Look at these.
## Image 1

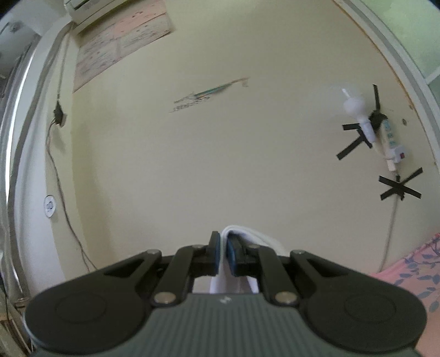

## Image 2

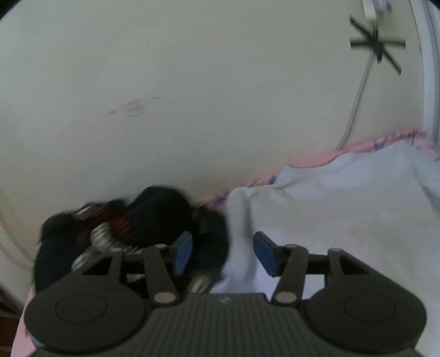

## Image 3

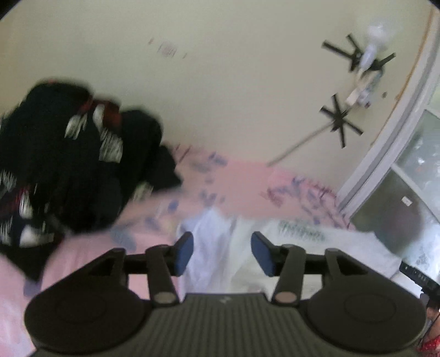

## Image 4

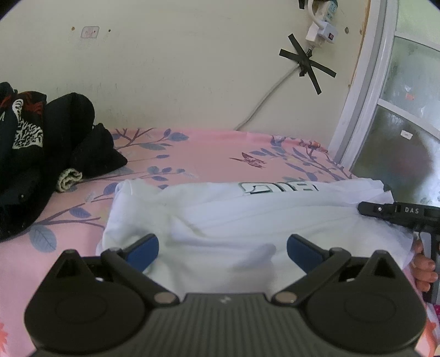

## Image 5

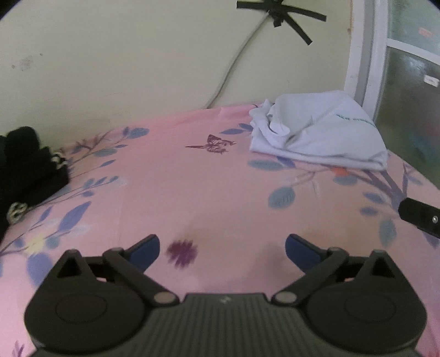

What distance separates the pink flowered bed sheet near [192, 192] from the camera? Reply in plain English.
Somewhere near 22.3 cm.
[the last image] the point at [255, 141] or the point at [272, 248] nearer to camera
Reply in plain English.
The closer one is the point at [272, 248].
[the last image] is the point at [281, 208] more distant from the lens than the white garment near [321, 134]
No.
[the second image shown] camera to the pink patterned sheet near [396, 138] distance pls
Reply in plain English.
The pink patterned sheet near [396, 138] sits about 37.6 cm away.
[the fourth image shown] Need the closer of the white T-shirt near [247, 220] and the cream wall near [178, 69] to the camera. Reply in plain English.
The nearer one is the white T-shirt.
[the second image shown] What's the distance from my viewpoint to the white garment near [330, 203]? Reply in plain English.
Its depth is about 30.0 cm.
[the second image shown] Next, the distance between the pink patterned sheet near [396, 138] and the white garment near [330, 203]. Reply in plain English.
I get 31.7 cm.
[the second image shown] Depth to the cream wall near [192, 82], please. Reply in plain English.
Roughly 30.1 cm.
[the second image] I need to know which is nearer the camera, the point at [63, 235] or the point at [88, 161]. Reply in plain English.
The point at [63, 235] is closer.
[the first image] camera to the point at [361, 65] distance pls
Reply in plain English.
Depth: 53.7 cm.
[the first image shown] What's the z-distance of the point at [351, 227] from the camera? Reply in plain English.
I'd estimate 51.9 cm.
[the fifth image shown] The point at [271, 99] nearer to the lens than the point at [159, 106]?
No.
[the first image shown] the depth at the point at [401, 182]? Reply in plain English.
The camera is 48.2 cm from the point at [401, 182].
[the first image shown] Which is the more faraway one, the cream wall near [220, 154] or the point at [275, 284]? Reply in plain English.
the cream wall near [220, 154]
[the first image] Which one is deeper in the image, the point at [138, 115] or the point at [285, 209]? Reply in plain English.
The point at [138, 115] is the farther one.
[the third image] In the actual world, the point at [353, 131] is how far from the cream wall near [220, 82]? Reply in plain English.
Just about 47.6 cm.
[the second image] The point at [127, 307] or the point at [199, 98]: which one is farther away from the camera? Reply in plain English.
The point at [199, 98] lies farther out.
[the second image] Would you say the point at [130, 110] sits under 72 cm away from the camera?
Yes.
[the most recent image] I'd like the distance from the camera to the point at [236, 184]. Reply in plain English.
Depth: 23.3 cm.
